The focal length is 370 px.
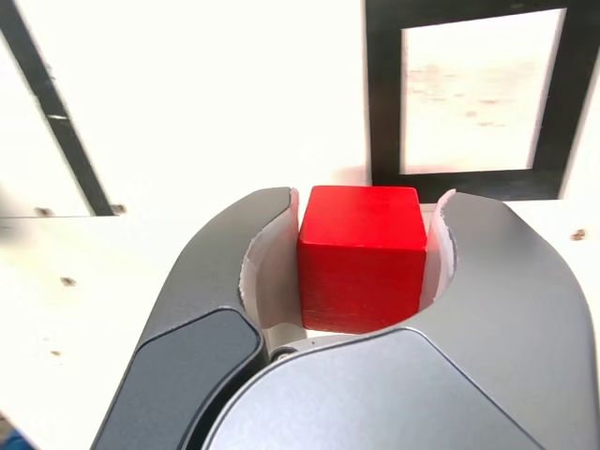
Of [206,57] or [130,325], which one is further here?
[130,325]

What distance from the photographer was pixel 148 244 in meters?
0.259

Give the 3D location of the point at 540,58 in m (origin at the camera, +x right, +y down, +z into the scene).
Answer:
(0.106, -0.073, 0.158)

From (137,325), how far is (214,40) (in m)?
0.243

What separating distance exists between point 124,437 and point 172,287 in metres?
0.031

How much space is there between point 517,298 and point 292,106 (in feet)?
0.490

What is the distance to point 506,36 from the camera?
0.511ft

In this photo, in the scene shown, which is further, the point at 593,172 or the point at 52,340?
the point at 52,340

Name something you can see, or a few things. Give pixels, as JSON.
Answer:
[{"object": "red cube", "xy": [361, 257]}]

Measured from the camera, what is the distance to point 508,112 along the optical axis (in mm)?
172

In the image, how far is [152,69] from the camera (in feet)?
0.625

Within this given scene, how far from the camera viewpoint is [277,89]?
18.5 cm

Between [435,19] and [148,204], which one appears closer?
[435,19]

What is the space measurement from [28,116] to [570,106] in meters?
0.292

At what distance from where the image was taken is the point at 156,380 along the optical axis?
6.3cm

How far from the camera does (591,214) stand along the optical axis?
191 millimetres

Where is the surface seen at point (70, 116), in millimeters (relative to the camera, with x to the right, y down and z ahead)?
(-134, -64, 214)

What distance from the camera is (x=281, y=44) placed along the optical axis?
17.3 cm
